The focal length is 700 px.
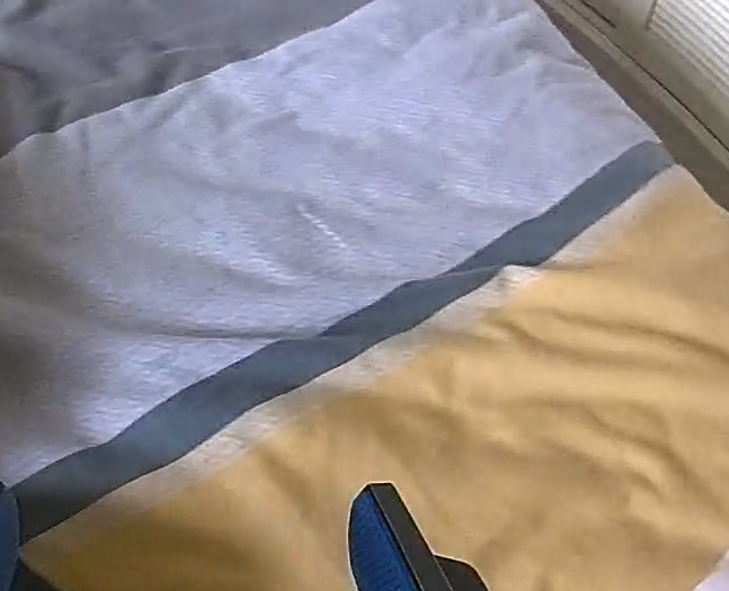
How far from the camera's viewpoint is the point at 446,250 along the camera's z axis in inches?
13.51

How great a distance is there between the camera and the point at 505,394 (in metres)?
0.306

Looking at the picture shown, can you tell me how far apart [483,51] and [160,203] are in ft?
0.775

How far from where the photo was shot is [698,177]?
3.214ft

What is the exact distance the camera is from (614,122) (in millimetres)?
421

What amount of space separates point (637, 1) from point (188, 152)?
956mm

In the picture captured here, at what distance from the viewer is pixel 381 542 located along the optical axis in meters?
0.103

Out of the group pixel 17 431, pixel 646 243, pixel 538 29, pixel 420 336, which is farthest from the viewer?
pixel 538 29

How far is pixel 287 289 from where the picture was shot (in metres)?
0.318

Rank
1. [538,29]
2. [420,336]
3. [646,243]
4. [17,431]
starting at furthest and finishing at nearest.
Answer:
[538,29]
[646,243]
[420,336]
[17,431]

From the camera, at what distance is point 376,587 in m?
0.104

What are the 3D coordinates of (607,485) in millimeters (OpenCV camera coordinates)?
(112, 82, 288)

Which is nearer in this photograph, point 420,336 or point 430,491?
point 430,491

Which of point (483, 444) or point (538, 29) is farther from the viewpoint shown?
point (538, 29)

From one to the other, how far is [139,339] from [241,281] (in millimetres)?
55

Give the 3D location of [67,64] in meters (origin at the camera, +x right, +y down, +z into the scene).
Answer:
(-0.178, -0.146, 0.382)

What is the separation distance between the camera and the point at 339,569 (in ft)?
0.833

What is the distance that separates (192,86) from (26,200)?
120 millimetres

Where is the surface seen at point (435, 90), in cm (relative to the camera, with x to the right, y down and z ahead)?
(4.6, -12.1, 40.3)

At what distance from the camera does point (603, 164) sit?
1.291ft

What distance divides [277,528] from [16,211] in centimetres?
20.8

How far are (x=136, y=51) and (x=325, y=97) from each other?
122 mm

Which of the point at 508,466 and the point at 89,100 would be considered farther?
the point at 89,100
